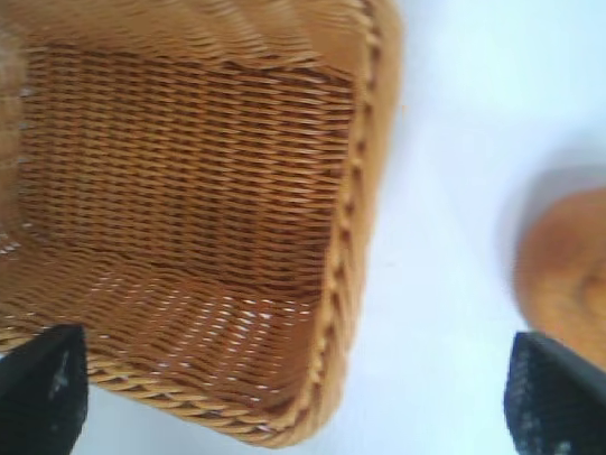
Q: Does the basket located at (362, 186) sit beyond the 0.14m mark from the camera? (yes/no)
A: yes
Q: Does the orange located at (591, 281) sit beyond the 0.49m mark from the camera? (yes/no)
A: no
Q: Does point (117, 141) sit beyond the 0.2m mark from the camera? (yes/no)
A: yes
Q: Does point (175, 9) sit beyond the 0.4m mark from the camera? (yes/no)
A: no
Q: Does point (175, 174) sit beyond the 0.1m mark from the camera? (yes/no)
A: yes
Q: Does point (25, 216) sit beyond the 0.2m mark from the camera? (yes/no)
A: yes
